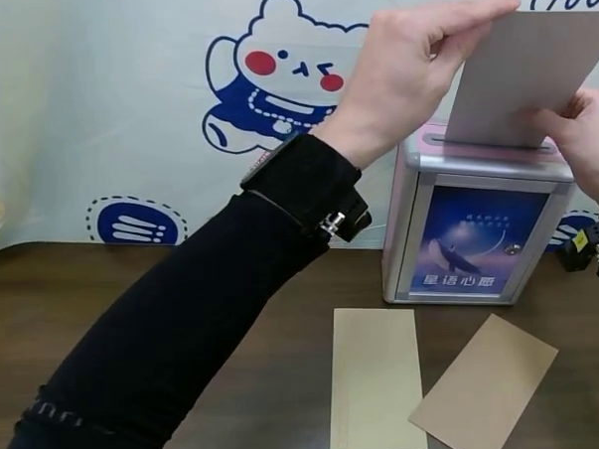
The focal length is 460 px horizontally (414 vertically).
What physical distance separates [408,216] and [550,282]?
0.29 meters

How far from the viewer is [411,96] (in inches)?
11.85

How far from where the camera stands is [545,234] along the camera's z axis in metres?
0.52

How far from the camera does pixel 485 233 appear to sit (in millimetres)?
532

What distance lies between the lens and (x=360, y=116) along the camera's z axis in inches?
11.95

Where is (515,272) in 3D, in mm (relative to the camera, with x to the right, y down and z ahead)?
(286, 69, 579)

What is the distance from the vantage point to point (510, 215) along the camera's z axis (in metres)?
0.51

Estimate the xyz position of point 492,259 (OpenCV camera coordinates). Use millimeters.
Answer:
(247, 48, 568)

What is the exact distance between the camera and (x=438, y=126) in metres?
0.51

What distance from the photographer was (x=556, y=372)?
21.29 inches

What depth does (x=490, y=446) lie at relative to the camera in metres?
0.48

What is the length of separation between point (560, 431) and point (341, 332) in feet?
1.02

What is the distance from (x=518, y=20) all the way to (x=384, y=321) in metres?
0.42

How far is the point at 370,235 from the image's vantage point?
28.87 inches

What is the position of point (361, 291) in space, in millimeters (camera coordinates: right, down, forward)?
(88, 109, 682)

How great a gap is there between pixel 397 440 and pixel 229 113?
0.46 metres

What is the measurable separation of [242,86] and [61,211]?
346 mm

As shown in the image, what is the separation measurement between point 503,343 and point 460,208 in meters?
0.22
